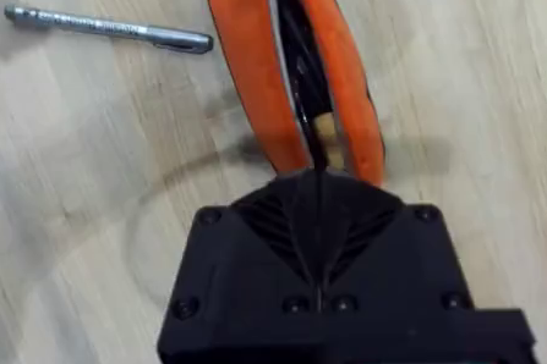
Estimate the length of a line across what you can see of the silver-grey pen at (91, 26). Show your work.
True size ≈ 14.3 cm
Endpoints: (5, 14), (212, 45)
Size in pixels = sqrt((212 - 5)^2 + (45 - 14)^2) = 209 px
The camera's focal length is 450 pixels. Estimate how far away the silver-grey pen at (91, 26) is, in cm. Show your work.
Distance from the camera = focal length * true size / size in pixels = 450 * 14.3 / 209 = 30.8 cm
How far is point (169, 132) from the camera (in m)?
0.334
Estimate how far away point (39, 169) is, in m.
0.327
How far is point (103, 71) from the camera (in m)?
0.327
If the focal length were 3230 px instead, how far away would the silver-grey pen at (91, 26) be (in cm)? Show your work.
Distance from the camera = focal length * true size / size in pixels = 3230 * 14.3 / 209 = 221.0 cm
